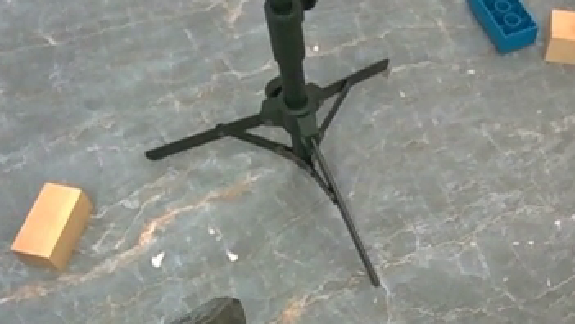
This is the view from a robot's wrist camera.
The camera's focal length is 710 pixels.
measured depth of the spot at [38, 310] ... 48 cm.
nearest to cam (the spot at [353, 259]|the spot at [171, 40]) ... The spot at [353, 259].
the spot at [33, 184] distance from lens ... 53 cm.
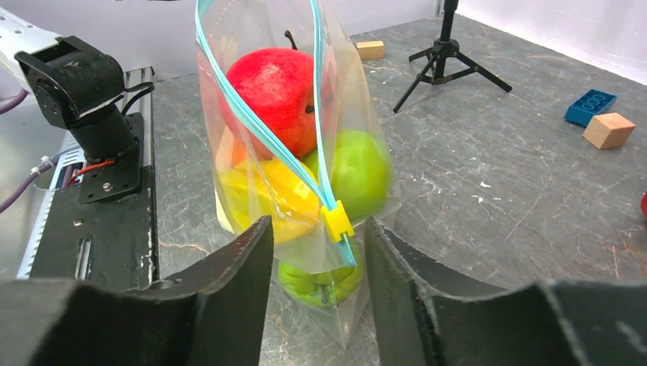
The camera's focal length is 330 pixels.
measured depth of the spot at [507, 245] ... 31 cm.
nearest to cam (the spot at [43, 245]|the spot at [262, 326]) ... The spot at [262, 326].
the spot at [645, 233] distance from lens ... 30 cm.
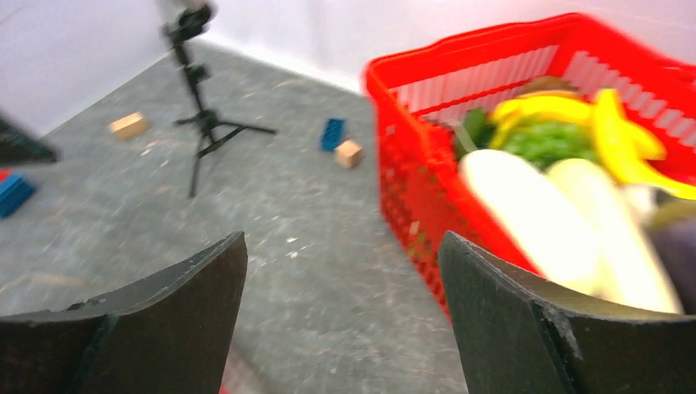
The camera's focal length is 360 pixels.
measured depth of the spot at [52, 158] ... 31 cm.
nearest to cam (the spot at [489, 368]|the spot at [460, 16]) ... The spot at [489, 368].
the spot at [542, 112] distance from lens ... 41 cm.
